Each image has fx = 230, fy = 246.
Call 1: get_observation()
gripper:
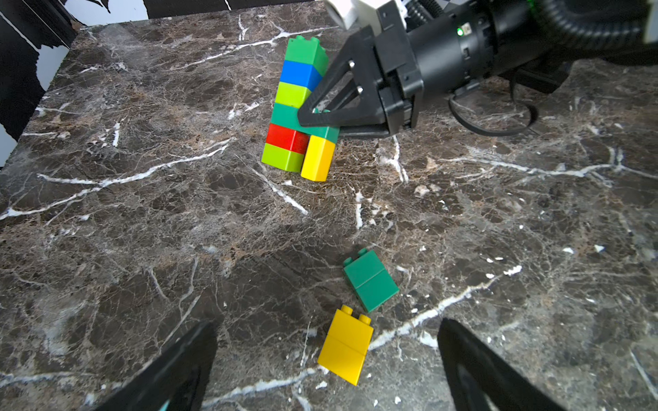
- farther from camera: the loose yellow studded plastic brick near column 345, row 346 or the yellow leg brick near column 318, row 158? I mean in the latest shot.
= yellow leg brick
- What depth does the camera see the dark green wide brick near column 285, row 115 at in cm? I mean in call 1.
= 22.9
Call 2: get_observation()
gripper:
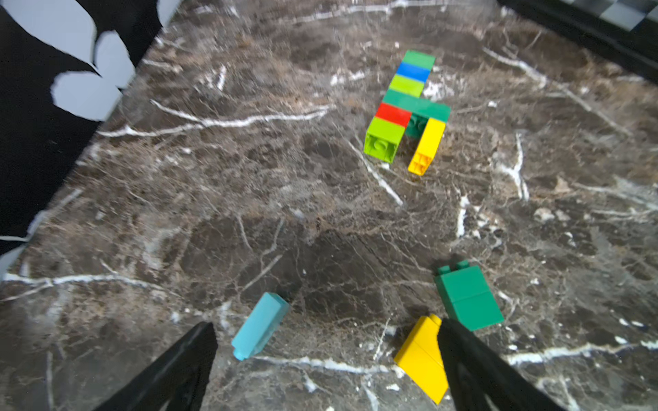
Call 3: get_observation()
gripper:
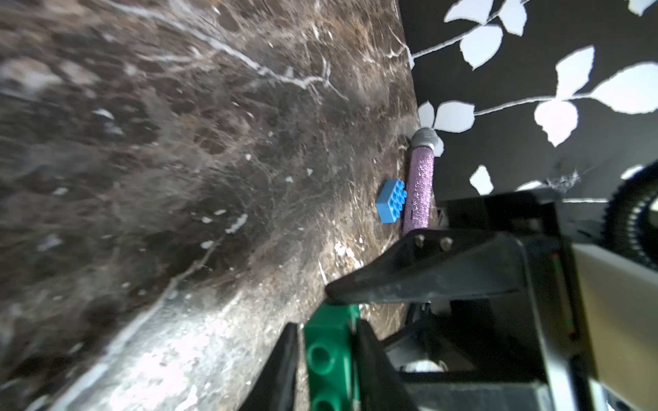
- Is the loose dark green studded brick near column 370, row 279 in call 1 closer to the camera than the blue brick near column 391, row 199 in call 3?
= Yes
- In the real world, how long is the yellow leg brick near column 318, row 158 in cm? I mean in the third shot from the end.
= 4.0
